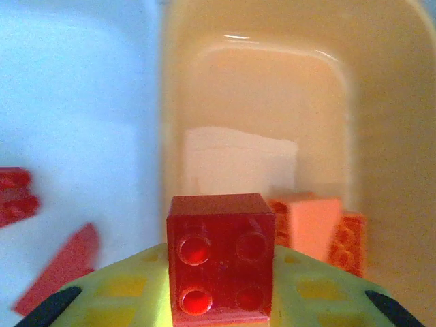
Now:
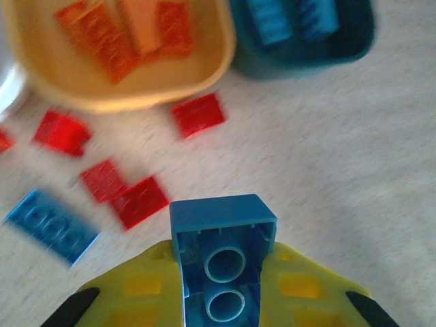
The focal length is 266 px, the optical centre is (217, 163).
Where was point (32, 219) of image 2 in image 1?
out of view
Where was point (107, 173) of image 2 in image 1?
out of view
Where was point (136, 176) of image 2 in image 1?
out of view
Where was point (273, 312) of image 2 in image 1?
on the gripper
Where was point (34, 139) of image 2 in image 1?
out of view
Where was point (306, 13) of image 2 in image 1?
out of view
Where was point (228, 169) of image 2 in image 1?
out of view
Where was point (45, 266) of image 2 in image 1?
out of view
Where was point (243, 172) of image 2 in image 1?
out of view
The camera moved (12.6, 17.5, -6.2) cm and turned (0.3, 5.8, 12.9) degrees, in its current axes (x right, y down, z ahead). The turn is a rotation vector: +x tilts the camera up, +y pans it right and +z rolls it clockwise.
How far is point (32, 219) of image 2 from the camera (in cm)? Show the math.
Same point in image 1: out of view, so can't triangulate
Estimated depth ≈ 21.2 cm
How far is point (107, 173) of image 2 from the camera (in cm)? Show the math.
Same point in image 1: out of view, so can't triangulate
Estimated depth ≈ 22.8 cm
